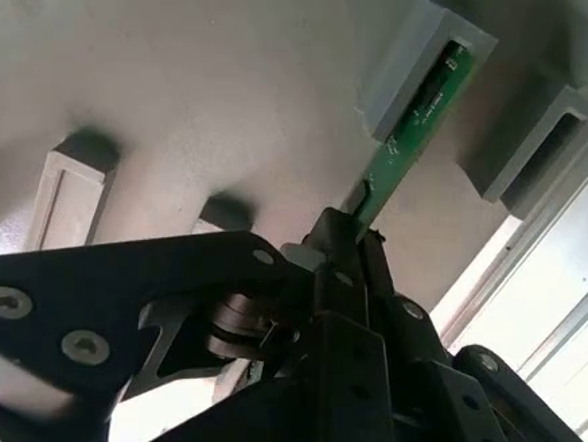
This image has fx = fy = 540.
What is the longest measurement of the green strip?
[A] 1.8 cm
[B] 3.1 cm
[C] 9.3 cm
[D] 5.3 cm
D
